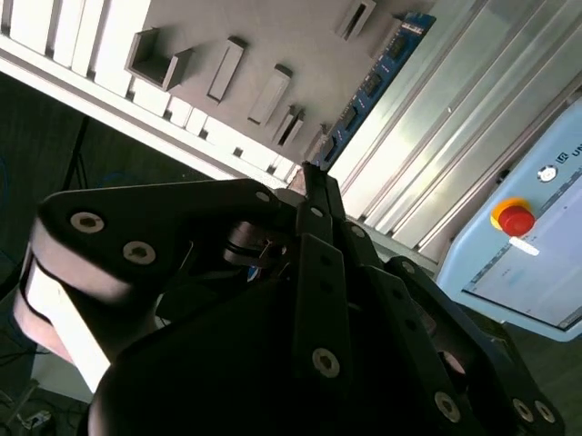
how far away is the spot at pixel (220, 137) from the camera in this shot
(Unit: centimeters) About 37.0 cm from the camera.
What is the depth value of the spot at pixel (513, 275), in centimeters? The camera is 40.0 cm from the spot at pixel (513, 275).
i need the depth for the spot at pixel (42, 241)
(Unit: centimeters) I'd estimate 7.2 cm.
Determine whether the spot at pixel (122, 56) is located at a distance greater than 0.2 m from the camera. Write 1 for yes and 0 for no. 1
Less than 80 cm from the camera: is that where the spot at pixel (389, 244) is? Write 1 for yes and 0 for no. 1
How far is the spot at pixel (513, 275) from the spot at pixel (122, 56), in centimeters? It's about 46.6 cm.
